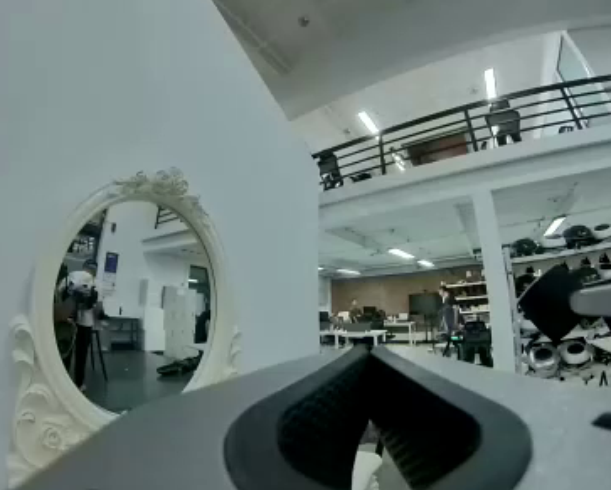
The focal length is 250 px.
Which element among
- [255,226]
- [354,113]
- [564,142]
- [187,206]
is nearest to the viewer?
[187,206]

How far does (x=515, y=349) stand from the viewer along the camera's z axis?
6.269 feet

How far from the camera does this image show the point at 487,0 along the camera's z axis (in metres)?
2.118

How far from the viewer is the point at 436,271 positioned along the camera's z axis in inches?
230.76

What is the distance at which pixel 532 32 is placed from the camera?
2.083 meters

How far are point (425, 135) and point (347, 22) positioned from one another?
7.752 ft

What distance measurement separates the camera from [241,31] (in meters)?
3.650

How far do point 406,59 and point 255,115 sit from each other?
3932 millimetres

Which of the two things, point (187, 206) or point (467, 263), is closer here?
point (187, 206)

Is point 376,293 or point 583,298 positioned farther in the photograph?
point 376,293

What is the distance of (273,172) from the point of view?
3.700ft

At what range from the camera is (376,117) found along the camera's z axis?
4831 millimetres

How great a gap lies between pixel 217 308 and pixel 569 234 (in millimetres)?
3091

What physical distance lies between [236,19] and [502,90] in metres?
5.068

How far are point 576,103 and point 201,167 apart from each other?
4.175 meters

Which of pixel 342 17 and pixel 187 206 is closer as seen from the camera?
pixel 187 206

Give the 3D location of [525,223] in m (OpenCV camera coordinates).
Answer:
(3.646, -0.317, 3.242)

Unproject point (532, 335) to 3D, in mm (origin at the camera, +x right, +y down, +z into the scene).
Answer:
(2174, 969, 1828)

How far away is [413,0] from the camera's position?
8.587ft

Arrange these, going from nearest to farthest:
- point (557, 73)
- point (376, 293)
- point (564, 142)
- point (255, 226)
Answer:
point (255, 226)
point (564, 142)
point (557, 73)
point (376, 293)

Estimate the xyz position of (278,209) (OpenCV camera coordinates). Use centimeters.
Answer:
(-12.0, -15.4, 112.6)

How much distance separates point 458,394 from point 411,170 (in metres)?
3.196

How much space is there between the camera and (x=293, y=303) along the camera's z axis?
3.754ft
